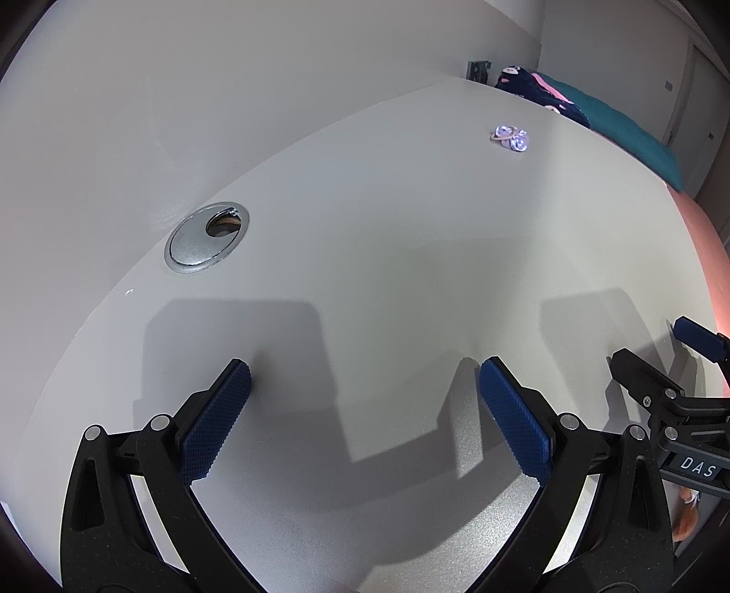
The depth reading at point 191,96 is 0.13 metres.
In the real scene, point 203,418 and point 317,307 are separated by 0.07 metres, point to point.
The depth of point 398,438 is 0.10 metres.
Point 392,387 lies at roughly 0.11 metres from the camera.
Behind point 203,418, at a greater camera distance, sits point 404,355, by 0.05 metres.
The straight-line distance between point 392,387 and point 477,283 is 0.07 metres.
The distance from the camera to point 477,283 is 0.14 metres.
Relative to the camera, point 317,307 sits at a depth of 0.13 metres.
